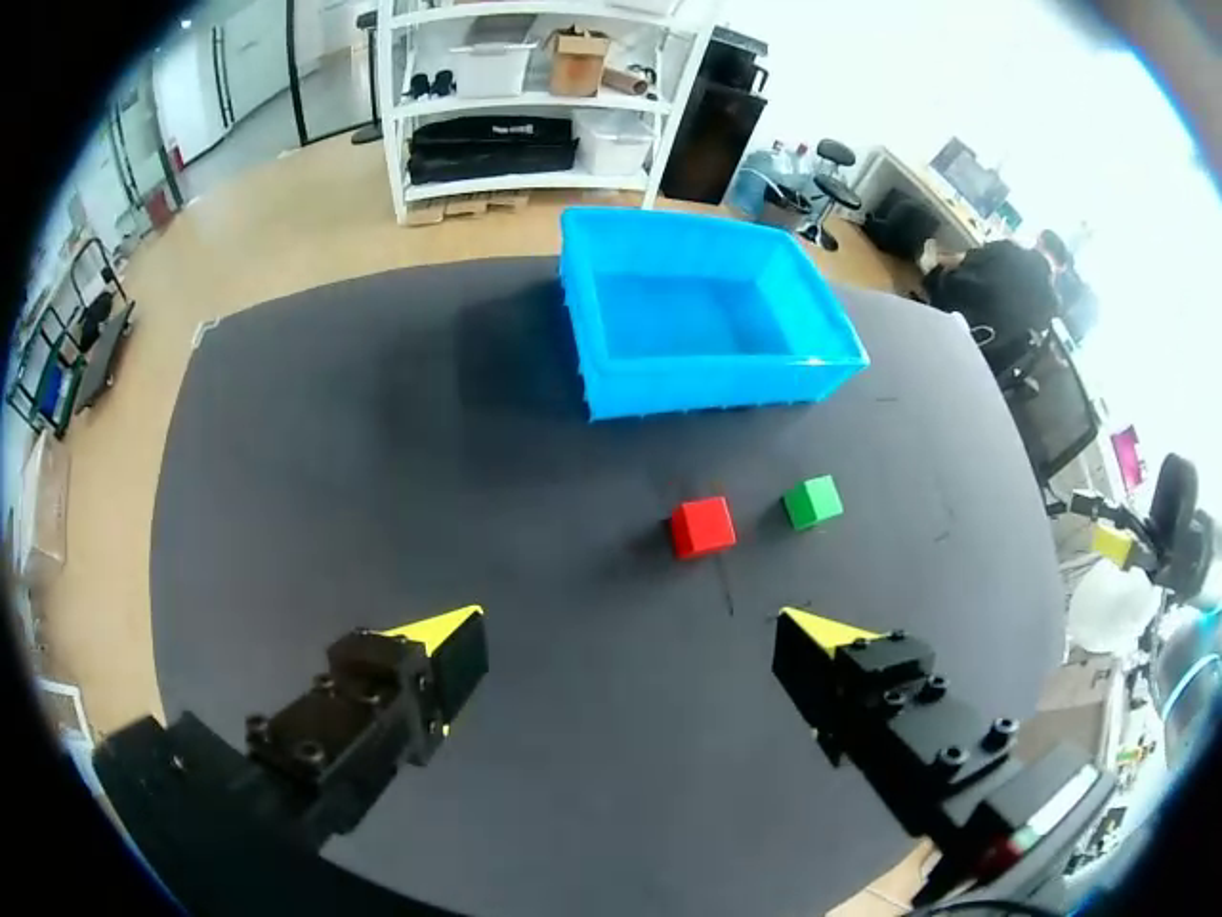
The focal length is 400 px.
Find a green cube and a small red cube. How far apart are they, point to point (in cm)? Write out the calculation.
Green cube: pixel (812, 501), depth ~ 26.1 cm
Small red cube: pixel (701, 526), depth ~ 23.7 cm
Offset across the image ~ 8.6 cm
Depth offset = 26.1 - 23.7 = 2.4 cm
Total distance = sqrt(offset across the image**2 + depth offset**2) = sqrt(8.6**2 + 2.4**2) = 8.9 cm
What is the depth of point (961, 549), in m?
0.320
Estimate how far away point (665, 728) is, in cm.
21.0
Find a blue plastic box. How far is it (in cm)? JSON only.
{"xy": [697, 314], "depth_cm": 34.3}
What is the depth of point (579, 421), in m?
0.280
